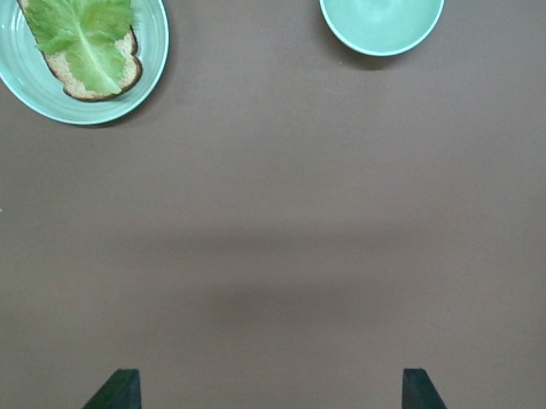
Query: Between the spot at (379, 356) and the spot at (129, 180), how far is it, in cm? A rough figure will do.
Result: Approximately 39 centimeters.
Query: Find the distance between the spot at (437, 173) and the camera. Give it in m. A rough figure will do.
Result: Maybe 0.54 meters.
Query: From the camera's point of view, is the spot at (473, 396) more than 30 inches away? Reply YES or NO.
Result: NO
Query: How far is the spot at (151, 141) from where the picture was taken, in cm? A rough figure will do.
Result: The spot at (151, 141) sits about 54 centimeters away.
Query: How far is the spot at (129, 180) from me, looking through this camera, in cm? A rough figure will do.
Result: The spot at (129, 180) sits about 55 centimeters away.
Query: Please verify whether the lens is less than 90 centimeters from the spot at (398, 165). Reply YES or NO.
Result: YES
